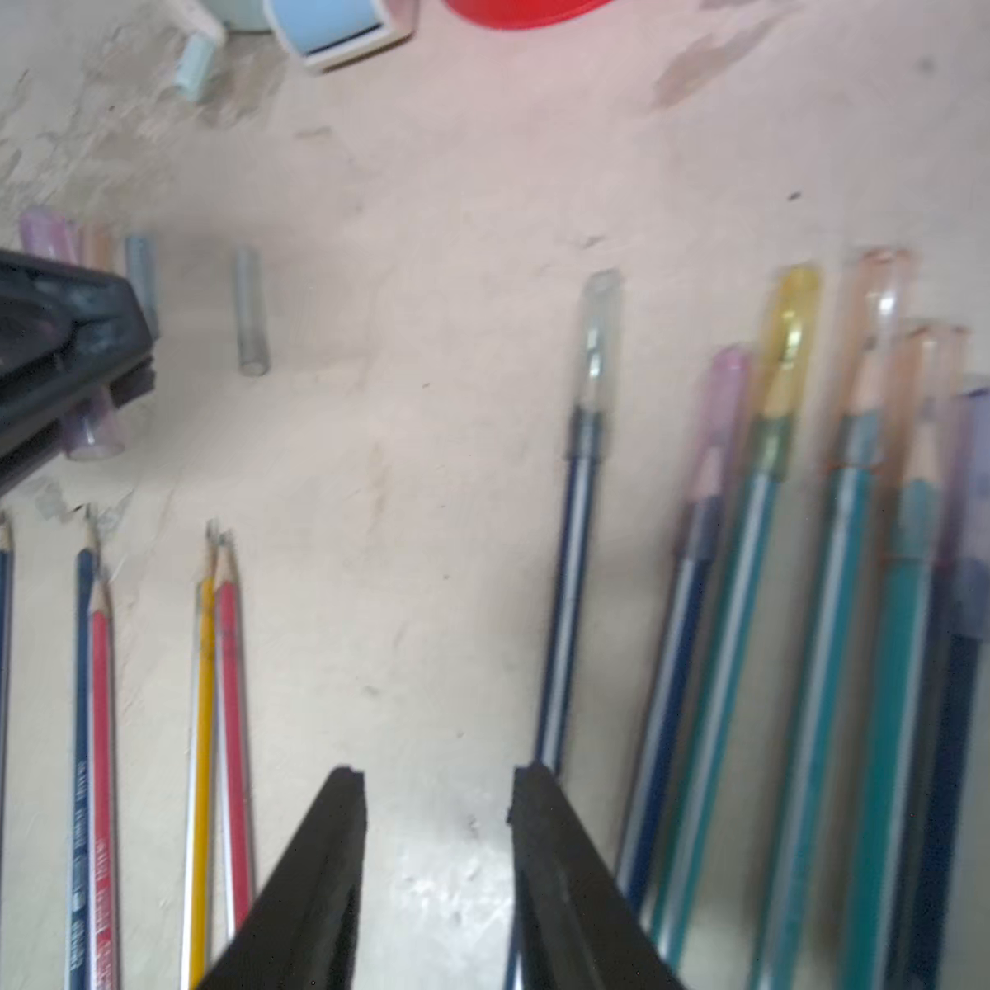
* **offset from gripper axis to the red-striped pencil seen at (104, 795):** Left 4.5 inches, then down 3.2 inches
